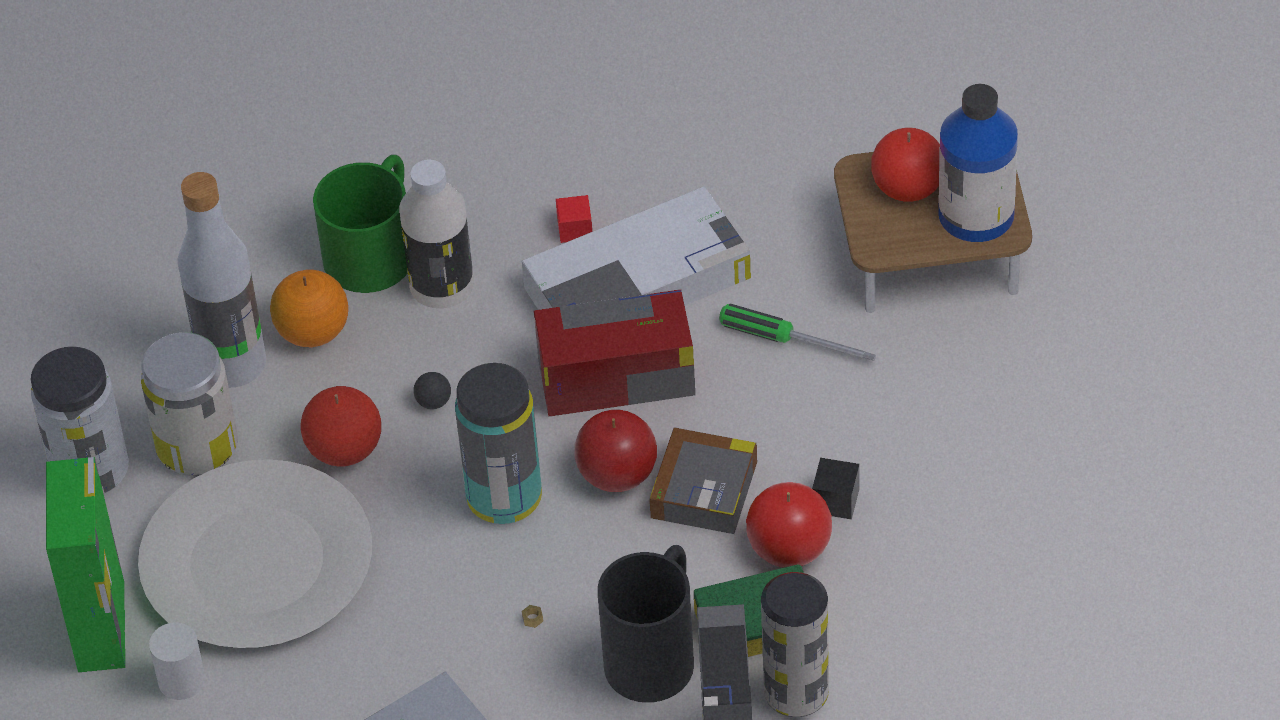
Query: i need the depth for the ball @ (x=432, y=390)
Answer in a sentence.
Result: In this image, the depth of the ball @ (x=432, y=390) is roughly 349 centimeters.
Query: How far from the camera would you say the jar @ (x=188, y=403) is? Answer in a sentence.
Result: The distance from the camera to the jar @ (x=188, y=403) is 340 centimeters.
Query: Compute the depth of the cube @ (x=573, y=217) in camera coordinates. Answer in a sentence.
Result: In camera coordinates, the cube @ (x=573, y=217) has a depth of 361 centimeters.
Query: i need the depth for point (x=234, y=571)
Answer in a sentence.
Result: The distance from the camera to point (x=234, y=571) comes out to 341 centimeters.
Query: Quick one: depth of point (x=202, y=467)? Answer in a sentence.
Result: The distance between the lens and point (x=202, y=467) is 347 centimeters.
Query: Checking: how far is point (x=675, y=161) from my camera right now? Answer in a sentence.
Result: The distance from the camera to point (x=675, y=161) is 369 centimeters.
